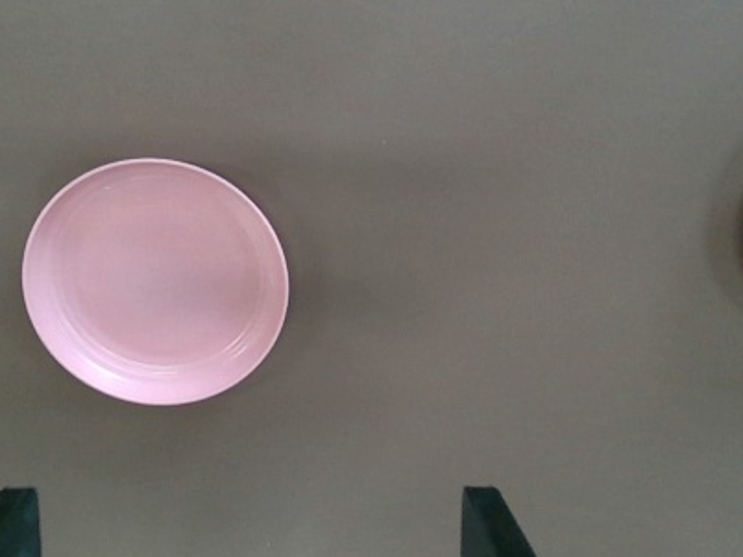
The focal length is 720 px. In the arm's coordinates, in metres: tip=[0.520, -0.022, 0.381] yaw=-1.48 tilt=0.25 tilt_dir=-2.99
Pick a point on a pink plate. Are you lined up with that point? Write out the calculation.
Pink plate: at (154, 280)
Going straight down, the gripper lands at: (273, 141)
Gap right in the image ≈ -0.096 m
Gap up in the image ≈ -0.107 m
Image right, in the arm's axes = (cos(yaw), sin(yaw)) = (cos(-1.48), sin(-1.48)) = (0.091, -0.996)
Image up, in the arm's axes = (-sin(yaw), cos(yaw)) = (0.996, 0.091)
Move = gap right × image right + gap up × image up = -0.096 × (0.091, -0.996) + (-0.107) × (0.996, 0.091) = (-0.115, 0.086) m
Target = tip + move = (0.520, -0.022) + (-0.115, 0.086) = (0.405, 0.064) m
Distance to move = √((-0.115)² + 0.086²) = 0.144 m
Lined up (within 0.02 m)? 0.144 ≥ 0.02, so no
